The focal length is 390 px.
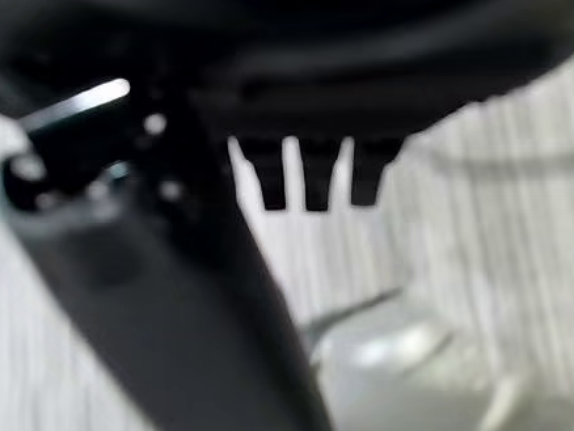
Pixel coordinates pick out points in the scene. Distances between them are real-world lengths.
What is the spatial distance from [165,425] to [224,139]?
61 mm

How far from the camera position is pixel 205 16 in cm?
4.7

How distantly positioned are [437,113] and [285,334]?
0.173 ft

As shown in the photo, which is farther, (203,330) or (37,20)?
(203,330)

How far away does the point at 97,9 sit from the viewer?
46 millimetres

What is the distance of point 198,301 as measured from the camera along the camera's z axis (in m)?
0.07

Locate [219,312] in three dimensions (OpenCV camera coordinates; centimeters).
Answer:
(-1.2, 1.7, 7.2)

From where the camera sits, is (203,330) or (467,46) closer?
(467,46)

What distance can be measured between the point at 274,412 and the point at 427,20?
82 millimetres

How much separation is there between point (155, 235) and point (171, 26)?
29mm

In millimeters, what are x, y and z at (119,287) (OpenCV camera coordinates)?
(-26, 11, 64)

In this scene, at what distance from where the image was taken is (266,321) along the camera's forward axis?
0.256 ft

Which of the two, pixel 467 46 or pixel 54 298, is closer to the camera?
pixel 467 46

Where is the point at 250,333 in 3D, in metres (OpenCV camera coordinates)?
(-0.007, 0.022, 0.076)

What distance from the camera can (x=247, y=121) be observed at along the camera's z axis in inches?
2.63

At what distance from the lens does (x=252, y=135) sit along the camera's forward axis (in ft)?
0.24

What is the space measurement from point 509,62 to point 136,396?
87mm

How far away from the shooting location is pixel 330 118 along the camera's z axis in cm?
6.6

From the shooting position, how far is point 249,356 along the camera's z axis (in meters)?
0.08

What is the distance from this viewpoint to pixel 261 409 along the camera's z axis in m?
0.09

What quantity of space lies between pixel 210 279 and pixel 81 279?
0.75 inches
